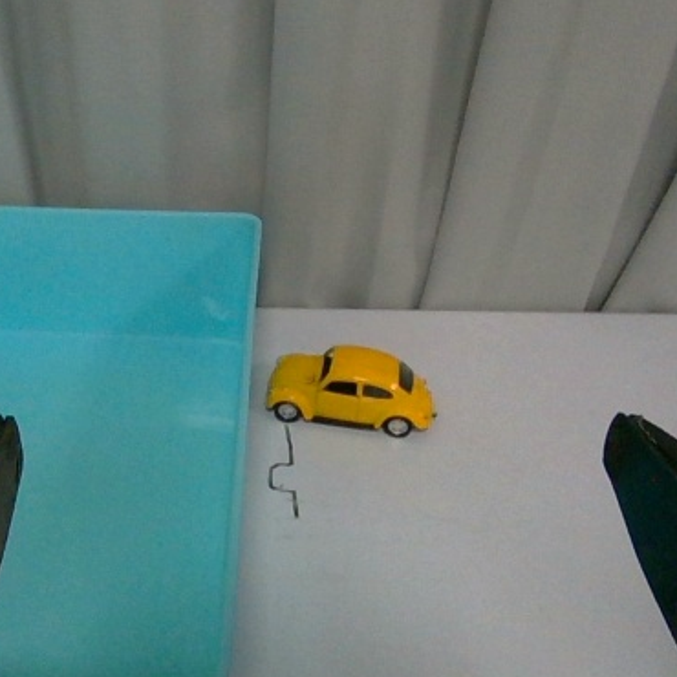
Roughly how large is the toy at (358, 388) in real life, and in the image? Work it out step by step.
True size ≈ 10.2 cm
Edge pixels: (271, 377), (432, 399)
Size in the image = √((432 − 271)² + (399 − 377)²) = 162 px
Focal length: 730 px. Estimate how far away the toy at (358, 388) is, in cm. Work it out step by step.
Depth = focal length × true size / size in the image = 730 × 10.2 / 162 = 46.0 cm
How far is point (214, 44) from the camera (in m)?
0.464
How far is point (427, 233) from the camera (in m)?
0.546
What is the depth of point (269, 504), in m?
0.416
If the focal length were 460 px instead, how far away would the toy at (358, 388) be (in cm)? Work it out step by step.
Depth = focal length × true size / size in the image = 460 × 10.2 / 162 = 29.0 cm
